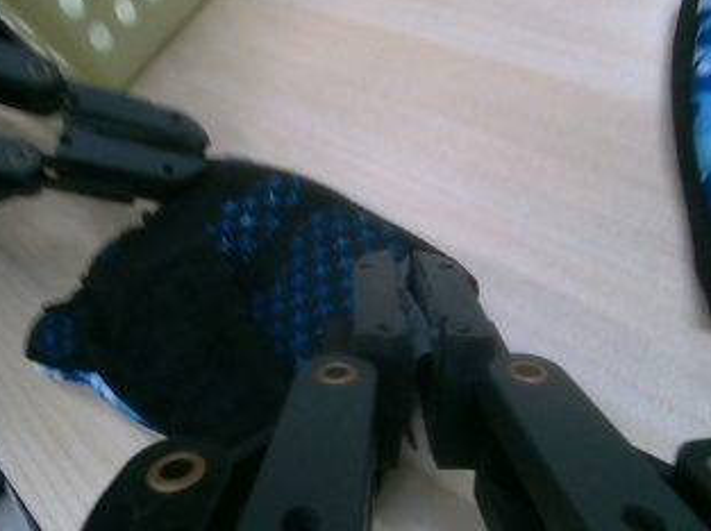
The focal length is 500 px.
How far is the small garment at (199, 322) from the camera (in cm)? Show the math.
Real size ≈ 8.4 cm
Edges: (120, 409), (322, 188)
Size in pixels = √((322 - 120)² + (409 - 188)²) = 299 px
Depth = focal length × real size / size in pixels = 500 × 8.4 / 299 = 14.0 cm
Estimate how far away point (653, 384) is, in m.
0.109
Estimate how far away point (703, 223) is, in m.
0.118
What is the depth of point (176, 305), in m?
0.138
